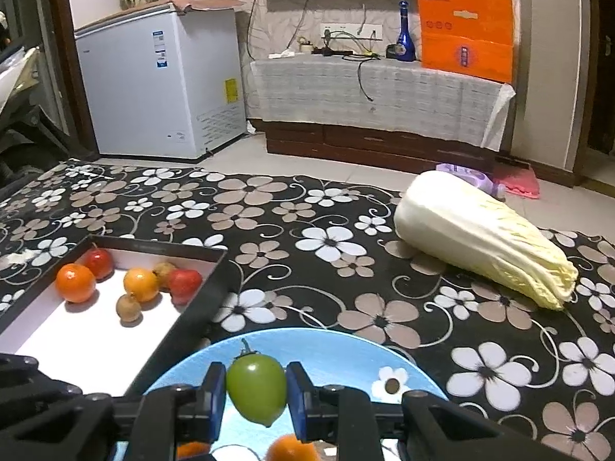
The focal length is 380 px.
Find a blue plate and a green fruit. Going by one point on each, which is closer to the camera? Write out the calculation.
Blue plate: pixel (331, 357), depth: about 25.8 cm
Green fruit: pixel (257, 385), depth: about 13.5 cm
Depths: 13.5 < 25.8
Closer to the camera: green fruit
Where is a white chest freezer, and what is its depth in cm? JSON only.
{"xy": [163, 73], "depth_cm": 169.3}
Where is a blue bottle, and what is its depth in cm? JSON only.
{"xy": [406, 50], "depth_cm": 149.3}
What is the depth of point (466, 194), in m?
0.322
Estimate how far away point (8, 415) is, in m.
0.126
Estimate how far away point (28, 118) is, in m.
1.154
